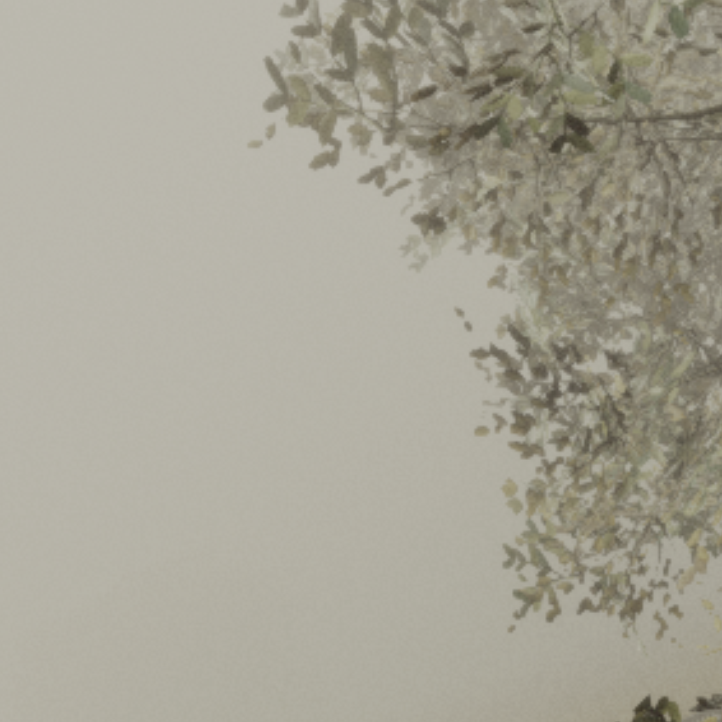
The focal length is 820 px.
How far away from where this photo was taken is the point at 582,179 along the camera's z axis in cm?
572

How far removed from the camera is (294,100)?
5.29 metres

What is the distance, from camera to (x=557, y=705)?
103 feet

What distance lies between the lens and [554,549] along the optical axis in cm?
731

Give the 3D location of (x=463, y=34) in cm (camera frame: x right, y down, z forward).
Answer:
(67, -194, 511)

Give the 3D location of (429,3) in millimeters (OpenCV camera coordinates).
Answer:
(460, -2070, 5026)

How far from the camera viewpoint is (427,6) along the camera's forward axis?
5059mm
